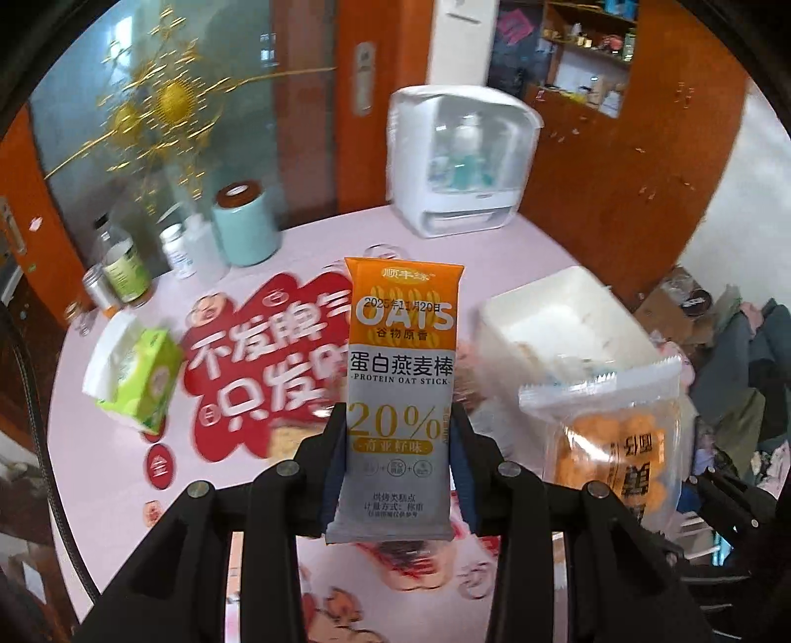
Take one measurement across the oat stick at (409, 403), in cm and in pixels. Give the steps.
Real size ≈ 3.9 cm
Endpoints: (347, 400), (450, 405)
Size in the image = √((450 - 347)² + (405 - 400)²) = 103 px
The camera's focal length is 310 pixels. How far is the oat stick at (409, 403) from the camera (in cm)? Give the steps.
Depth = focal length × real size / size in the image = 310 × 3.9 / 103 = 11.7 cm
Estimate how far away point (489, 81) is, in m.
2.08
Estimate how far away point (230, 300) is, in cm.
46.1
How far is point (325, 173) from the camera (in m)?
0.58
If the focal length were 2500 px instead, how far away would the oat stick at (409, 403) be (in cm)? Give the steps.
Depth = focal length × real size / size in the image = 2500 × 3.9 / 103 = 94.7 cm
